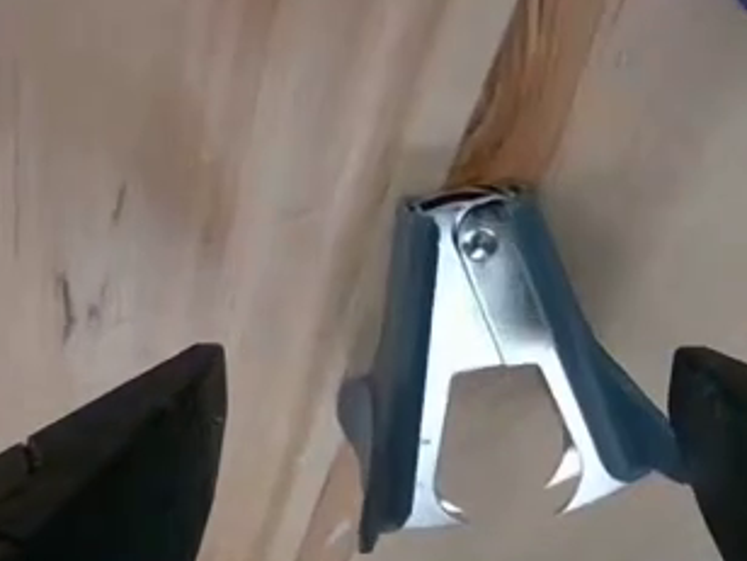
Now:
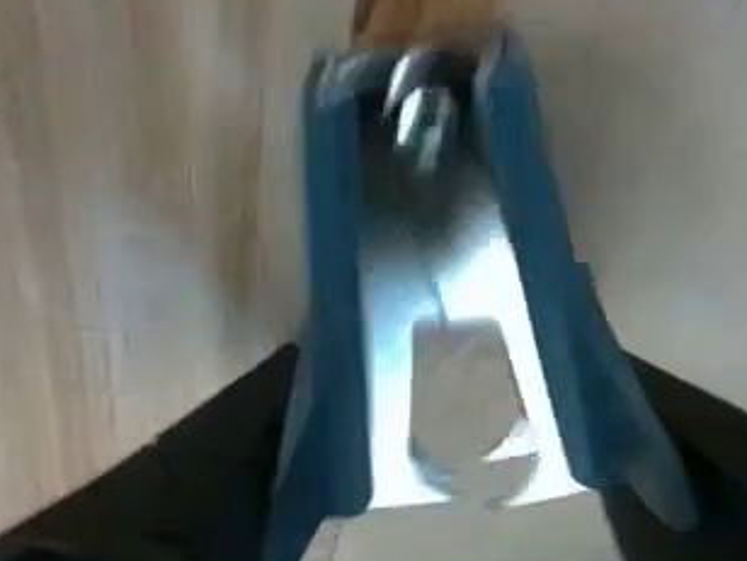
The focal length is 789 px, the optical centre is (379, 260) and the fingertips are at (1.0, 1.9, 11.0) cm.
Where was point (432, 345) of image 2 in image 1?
[470, 383]
